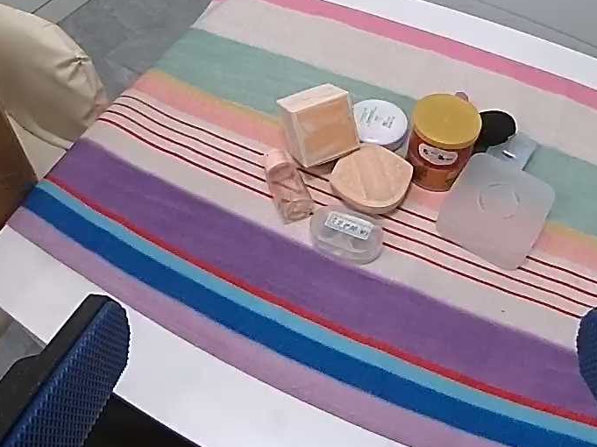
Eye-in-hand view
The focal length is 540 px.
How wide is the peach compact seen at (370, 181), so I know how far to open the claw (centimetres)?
Maybe 6.5 cm.
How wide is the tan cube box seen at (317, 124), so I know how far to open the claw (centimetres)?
Maybe 5.8 cm.
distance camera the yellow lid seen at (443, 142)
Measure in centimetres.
I'd say 41.5 cm.
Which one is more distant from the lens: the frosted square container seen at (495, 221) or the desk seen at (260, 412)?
The more distant is the frosted square container.
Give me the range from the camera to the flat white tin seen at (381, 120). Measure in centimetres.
48.6 cm.
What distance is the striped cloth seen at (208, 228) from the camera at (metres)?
It's 0.421 m away.
